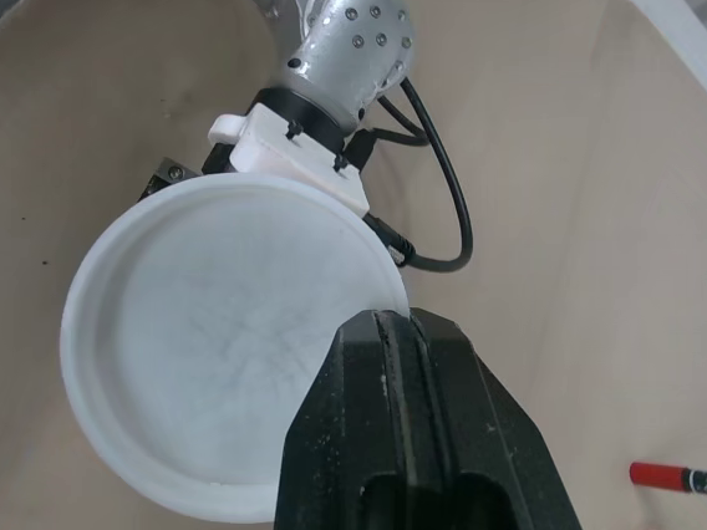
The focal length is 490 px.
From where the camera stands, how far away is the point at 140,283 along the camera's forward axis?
0.094 m

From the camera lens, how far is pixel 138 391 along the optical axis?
93 millimetres

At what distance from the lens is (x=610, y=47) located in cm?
52.3

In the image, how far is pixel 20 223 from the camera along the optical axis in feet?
0.736

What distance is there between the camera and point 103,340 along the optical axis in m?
0.089

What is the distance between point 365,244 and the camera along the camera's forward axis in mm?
101

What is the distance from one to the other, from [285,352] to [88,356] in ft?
0.124

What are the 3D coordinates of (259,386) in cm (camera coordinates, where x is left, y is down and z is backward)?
(2.0, 2.6, -10.3)

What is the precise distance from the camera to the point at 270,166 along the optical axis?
6.82 inches

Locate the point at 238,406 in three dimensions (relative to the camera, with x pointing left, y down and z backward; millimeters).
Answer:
(24, 30, -101)

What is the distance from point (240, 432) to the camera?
10.0 centimetres

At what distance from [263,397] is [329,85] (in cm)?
16.1

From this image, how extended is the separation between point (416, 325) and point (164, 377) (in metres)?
0.053

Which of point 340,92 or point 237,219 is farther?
point 340,92

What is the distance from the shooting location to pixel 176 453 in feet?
0.306

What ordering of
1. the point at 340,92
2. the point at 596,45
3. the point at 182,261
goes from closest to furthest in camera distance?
1. the point at 182,261
2. the point at 340,92
3. the point at 596,45

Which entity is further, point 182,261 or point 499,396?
point 182,261

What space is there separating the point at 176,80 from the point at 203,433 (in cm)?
23.5

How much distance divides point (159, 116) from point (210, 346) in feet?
0.674

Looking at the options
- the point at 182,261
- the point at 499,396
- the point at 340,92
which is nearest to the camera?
the point at 499,396

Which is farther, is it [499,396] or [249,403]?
[249,403]

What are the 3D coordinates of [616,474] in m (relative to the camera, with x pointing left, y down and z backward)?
(-0.226, 0.180, -0.409)
